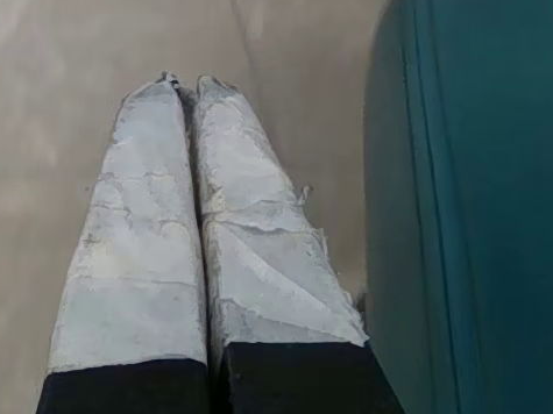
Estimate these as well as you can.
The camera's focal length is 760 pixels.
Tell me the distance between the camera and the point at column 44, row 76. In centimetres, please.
112.2 centimetres
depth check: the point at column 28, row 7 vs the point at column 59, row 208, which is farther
the point at column 28, row 7
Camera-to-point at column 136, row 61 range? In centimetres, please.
118.1 centimetres
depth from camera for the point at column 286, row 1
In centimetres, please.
136.0 centimetres
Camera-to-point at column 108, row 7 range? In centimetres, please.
126.5 centimetres
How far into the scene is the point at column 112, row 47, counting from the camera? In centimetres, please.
119.3 centimetres
